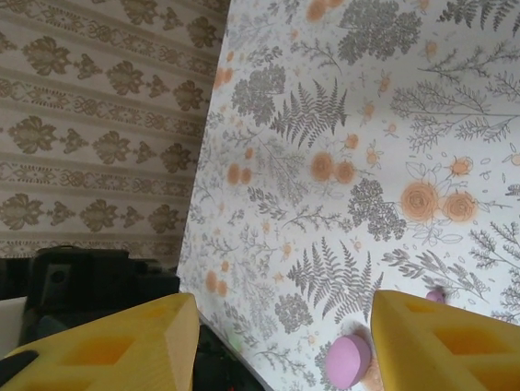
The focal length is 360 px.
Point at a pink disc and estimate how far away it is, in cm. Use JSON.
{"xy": [349, 361], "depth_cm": 38.3}
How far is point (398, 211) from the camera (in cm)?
38.8
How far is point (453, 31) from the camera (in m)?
0.365
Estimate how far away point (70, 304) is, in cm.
16.4
